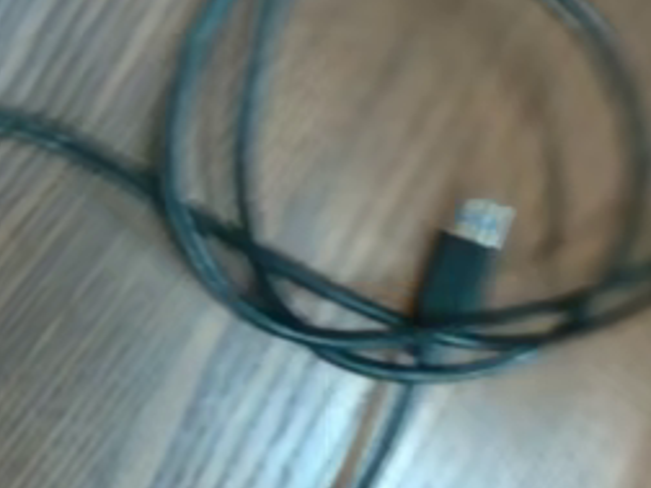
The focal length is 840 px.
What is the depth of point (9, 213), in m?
0.19
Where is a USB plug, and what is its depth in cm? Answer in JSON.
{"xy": [466, 259], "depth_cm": 24.0}
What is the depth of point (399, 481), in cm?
25.0
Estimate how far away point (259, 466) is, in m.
0.23
